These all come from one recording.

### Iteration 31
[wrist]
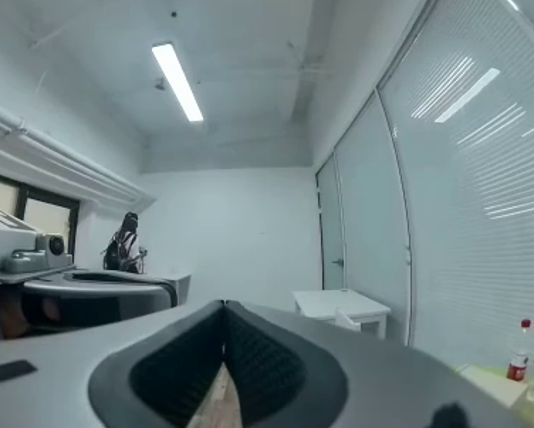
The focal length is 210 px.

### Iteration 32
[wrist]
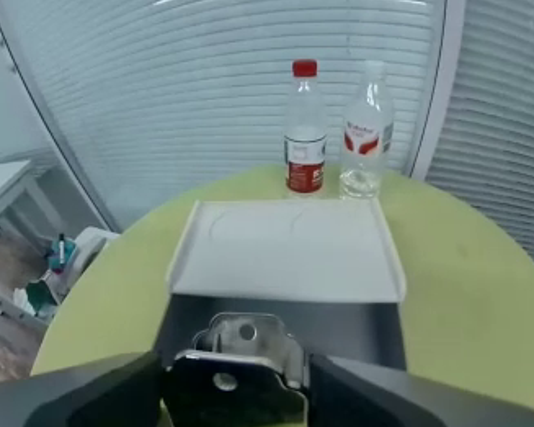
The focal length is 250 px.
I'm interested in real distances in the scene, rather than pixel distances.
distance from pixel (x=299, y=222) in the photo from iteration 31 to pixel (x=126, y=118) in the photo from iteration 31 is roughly 3.52 metres
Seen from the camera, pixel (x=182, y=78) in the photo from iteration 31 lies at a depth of 1.82 metres.
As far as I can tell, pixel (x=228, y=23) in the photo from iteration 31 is 1.82 metres from the camera.
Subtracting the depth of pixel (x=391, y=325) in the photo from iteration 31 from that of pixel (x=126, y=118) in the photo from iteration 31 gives 1.51 metres.
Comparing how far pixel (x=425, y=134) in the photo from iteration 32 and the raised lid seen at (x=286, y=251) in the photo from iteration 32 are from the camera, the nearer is the raised lid seen at (x=286, y=251) in the photo from iteration 32.
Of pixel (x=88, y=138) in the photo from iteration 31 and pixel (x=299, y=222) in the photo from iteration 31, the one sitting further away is pixel (x=299, y=222) in the photo from iteration 31.
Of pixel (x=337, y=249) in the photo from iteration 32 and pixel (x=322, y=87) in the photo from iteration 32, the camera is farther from pixel (x=322, y=87) in the photo from iteration 32.
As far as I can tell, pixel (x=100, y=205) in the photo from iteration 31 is 2.62 metres from the camera.
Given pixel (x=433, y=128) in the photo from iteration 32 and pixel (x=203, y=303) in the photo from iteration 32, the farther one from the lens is pixel (x=433, y=128) in the photo from iteration 32.
